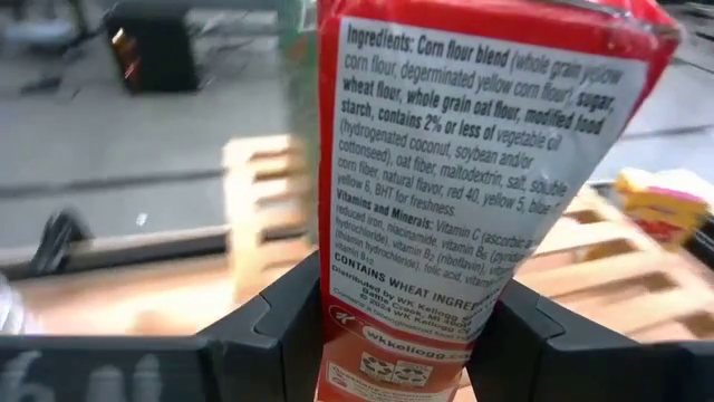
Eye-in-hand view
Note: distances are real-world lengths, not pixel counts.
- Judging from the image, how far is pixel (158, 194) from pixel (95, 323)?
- They're about 5.1 ft apart.
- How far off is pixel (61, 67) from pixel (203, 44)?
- Approximately 3.3 ft.
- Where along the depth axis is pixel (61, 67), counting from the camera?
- The depth is 8.5 ft.
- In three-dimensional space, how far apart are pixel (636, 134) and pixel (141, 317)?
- Approximately 10.6 ft.
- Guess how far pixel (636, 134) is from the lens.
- Approximately 8.5 ft.
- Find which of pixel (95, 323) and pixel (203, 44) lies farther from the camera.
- That's pixel (203, 44).
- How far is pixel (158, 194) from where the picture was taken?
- I'd say 5.6 ft.
